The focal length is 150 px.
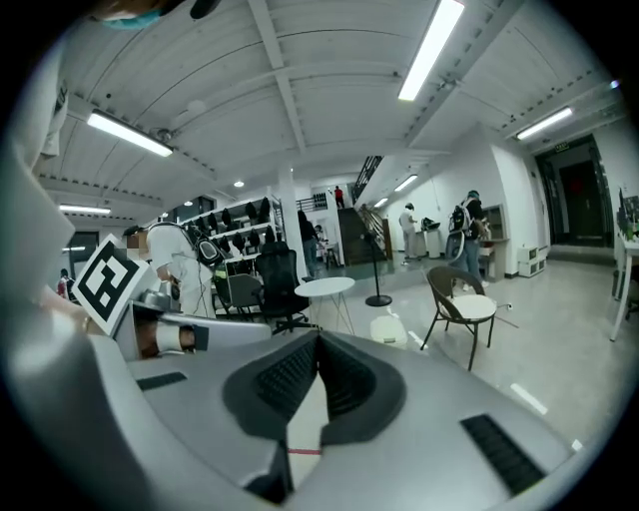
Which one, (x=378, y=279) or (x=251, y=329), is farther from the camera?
(x=378, y=279)

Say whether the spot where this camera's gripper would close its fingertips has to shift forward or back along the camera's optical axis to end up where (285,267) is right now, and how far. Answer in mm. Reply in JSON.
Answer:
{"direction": "forward", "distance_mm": 1745}

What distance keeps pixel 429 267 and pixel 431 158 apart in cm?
289.8

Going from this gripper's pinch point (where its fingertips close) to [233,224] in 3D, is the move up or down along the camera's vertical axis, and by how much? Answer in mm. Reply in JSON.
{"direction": "up", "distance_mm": 615}

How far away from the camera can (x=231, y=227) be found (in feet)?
7.441

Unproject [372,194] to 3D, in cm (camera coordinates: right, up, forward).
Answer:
(189.7, 238.1, 524.0)

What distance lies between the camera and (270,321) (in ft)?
6.772

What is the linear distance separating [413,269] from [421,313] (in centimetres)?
130.9

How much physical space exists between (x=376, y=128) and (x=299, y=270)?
284.7 cm

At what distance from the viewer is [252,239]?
2030 millimetres

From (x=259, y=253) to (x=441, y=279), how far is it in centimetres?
220.2

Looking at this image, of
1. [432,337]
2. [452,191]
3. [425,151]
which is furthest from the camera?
[452,191]

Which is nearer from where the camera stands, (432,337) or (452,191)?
(432,337)

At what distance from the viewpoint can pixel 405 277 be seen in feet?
8.556

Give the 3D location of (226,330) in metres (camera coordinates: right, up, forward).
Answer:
(-0.082, -0.062, 0.108)

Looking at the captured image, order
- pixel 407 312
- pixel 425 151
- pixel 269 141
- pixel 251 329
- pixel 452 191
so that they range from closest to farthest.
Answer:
pixel 251 329, pixel 407 312, pixel 269 141, pixel 425 151, pixel 452 191

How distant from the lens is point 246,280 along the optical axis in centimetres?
161.4

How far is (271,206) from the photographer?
2033mm

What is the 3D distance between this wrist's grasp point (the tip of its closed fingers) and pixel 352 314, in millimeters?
2038

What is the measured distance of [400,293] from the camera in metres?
2.338

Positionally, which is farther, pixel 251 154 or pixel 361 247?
pixel 361 247

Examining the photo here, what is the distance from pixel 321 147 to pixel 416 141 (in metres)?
1.882

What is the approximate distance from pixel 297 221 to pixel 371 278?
1.675 meters

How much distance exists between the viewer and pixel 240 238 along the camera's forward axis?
6.660ft

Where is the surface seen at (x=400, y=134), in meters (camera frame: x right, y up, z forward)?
(1.471, 2.313, 2.164)

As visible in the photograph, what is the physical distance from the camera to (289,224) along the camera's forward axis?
8.271 ft

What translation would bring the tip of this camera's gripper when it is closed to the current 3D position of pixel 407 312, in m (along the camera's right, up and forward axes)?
(1.093, -0.647, 1.597)
